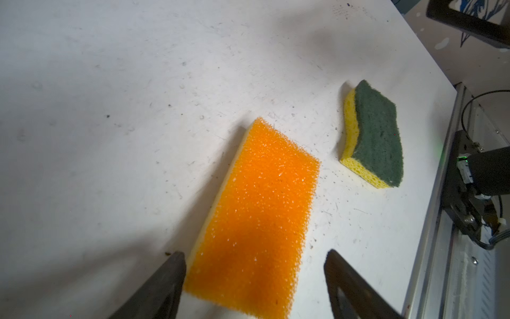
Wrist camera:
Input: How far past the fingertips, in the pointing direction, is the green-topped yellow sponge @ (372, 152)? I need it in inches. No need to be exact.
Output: Still 4 in.
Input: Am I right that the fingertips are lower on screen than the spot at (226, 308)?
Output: No.
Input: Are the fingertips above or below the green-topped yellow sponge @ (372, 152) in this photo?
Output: The fingertips appear below the green-topped yellow sponge @ (372, 152) in the photo.
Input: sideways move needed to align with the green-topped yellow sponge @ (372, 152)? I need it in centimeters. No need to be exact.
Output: About 13 cm to the right.
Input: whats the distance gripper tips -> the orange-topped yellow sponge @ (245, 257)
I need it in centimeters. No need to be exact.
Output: About 2 cm.
